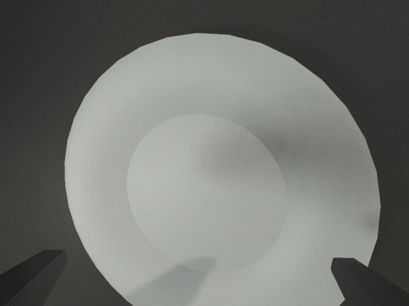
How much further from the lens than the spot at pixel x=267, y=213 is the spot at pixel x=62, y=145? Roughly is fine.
39 mm.
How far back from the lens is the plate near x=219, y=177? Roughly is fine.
138 mm.
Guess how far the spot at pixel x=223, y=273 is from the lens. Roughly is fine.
149 mm.
